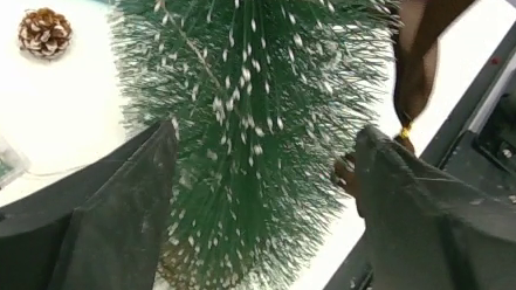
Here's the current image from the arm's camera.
fingertip distance (the pine cone seen at (45, 33))	306 mm.
